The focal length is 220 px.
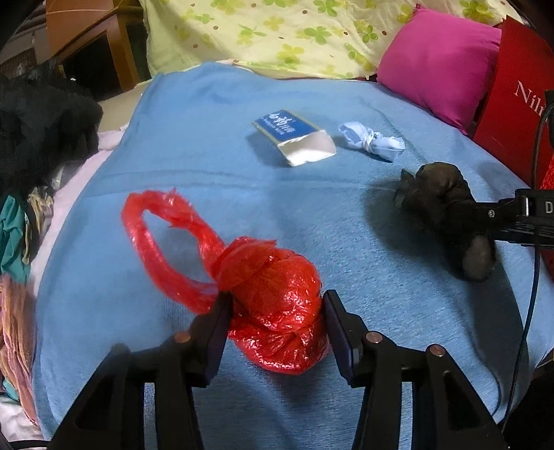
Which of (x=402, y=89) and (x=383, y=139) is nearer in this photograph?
(x=383, y=139)

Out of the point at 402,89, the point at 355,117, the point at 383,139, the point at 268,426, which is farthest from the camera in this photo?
the point at 402,89

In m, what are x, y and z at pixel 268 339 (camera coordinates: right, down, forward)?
(-0.004, 0.056, 0.099)

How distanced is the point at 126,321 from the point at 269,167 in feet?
0.713

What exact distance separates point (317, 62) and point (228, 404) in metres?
0.870

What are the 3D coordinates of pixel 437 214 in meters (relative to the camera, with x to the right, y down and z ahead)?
(0.125, -0.011, 0.141)

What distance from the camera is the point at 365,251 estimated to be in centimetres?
16.9

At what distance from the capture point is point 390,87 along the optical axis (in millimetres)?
487

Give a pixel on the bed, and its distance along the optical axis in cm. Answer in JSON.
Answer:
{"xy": [204, 170], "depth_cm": 25.8}

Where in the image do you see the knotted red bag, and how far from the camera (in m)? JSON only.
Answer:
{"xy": [269, 279], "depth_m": 0.104}

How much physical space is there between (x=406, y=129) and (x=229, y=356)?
386 millimetres

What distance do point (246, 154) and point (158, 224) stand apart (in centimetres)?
13.9

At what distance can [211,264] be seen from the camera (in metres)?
0.125

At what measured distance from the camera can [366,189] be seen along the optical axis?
21.4 cm

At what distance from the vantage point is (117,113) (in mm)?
455

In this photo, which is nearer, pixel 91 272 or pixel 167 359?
pixel 167 359

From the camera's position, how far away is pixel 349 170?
0.777ft

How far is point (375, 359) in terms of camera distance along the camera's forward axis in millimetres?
61

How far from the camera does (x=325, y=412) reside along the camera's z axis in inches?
3.76
